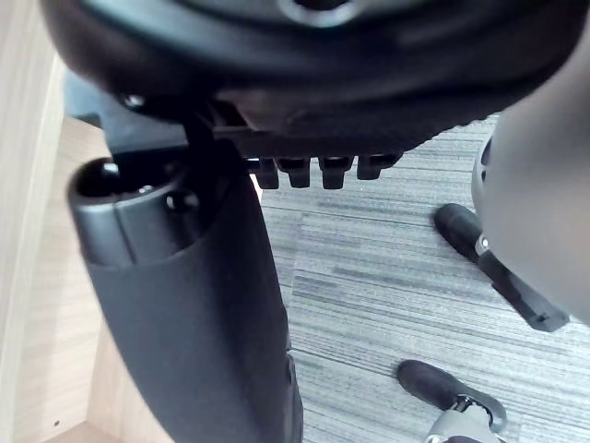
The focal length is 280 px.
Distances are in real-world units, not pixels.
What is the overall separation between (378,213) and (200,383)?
23.22 inches

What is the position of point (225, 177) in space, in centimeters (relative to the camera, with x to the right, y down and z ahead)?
(-1.6, -1.0, 6.1)

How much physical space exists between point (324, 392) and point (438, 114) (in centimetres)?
68.4

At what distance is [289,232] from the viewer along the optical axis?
2.199 ft

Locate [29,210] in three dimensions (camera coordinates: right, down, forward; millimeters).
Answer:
(-254, -13, 257)

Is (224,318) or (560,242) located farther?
(560,242)

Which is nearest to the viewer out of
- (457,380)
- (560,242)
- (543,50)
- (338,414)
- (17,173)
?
(543,50)

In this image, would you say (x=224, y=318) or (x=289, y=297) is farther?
(x=289, y=297)

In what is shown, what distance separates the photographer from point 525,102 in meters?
0.152

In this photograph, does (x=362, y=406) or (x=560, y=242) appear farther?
(x=362, y=406)

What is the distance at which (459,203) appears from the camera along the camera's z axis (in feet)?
1.869

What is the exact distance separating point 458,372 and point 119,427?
0.792 m

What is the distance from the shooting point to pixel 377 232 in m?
0.611

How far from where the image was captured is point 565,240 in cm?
14.8

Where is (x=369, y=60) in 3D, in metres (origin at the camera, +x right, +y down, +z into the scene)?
(0.010, -0.025, 0.042)

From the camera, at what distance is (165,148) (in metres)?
0.051

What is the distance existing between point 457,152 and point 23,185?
2.225 feet

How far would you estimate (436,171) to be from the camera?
1.930 ft

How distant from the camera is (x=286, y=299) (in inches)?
25.91

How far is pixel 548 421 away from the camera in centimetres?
49.0

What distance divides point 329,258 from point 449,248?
24.9 centimetres

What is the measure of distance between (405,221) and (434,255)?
0.089 m

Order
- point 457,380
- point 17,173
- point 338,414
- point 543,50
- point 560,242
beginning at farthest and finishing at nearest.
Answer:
point 338,414
point 457,380
point 17,173
point 560,242
point 543,50
